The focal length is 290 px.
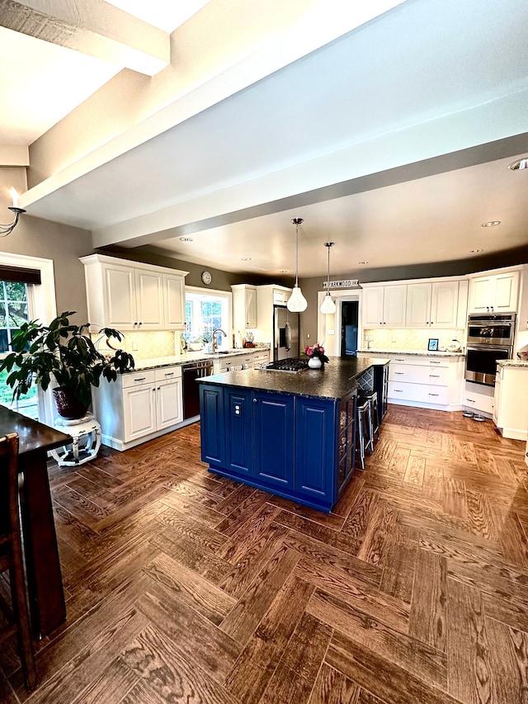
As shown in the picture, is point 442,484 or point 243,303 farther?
point 243,303

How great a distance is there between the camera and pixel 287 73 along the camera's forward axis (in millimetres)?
1305

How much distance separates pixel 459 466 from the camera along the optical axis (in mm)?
3004

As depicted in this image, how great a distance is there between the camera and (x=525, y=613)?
148cm

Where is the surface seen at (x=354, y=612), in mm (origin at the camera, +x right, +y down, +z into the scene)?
(463, 1336, 1479)

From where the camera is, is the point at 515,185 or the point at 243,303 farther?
the point at 243,303

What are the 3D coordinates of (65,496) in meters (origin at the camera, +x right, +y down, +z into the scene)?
(-1.71, 1.24, 2.49)

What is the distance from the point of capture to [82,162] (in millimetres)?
2109

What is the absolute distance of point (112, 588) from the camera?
1.62m

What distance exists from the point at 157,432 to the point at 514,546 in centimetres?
358

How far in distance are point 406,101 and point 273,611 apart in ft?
8.83

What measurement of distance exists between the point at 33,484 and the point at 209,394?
1.60 metres

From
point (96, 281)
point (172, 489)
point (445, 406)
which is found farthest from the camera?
point (445, 406)

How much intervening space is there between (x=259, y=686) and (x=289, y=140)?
2751mm

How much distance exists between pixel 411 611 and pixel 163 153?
10.0 ft

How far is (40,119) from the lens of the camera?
2.16 m

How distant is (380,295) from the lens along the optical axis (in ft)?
18.9

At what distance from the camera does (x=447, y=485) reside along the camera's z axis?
8.69 feet

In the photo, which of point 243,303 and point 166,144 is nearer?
point 166,144

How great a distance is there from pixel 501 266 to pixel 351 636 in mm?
5624

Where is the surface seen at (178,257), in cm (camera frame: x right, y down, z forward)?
(-140, -156, 474)

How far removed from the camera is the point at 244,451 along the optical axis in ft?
8.64

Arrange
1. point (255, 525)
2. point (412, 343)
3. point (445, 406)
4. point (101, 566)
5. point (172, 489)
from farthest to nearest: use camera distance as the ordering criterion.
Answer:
point (412, 343) → point (445, 406) → point (172, 489) → point (255, 525) → point (101, 566)
